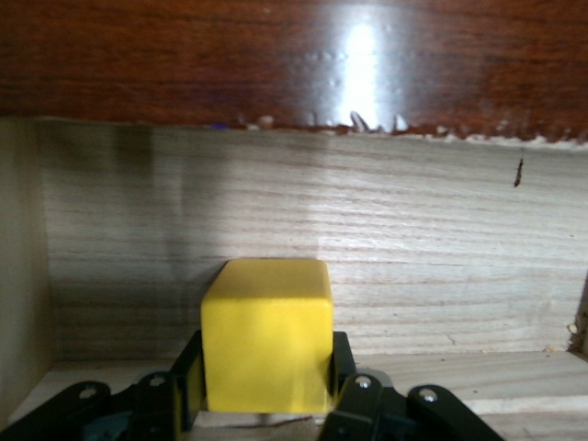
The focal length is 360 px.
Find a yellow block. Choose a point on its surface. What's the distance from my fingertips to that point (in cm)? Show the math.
Where the fingertips would meet: at (272, 351), depth ≈ 16.4 cm
Yellow block: at (266, 332), depth ≈ 13.0 cm
Ahead = object depth - fingertip depth = 13.0 - 16.4 = -3.4 cm
Right of the fingertips ≈ 0.0 cm
Down from the fingertips ≈ -2.0 cm
Straight-line distance = sqrt(ahead^2 + right^2 + down^2) = sqrt((-3.4)^2 + 0.0^2 + (-2.0)^2) = 3.9 cm
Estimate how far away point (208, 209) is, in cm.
17.0
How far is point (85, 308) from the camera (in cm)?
17.0
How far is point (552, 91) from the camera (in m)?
0.091
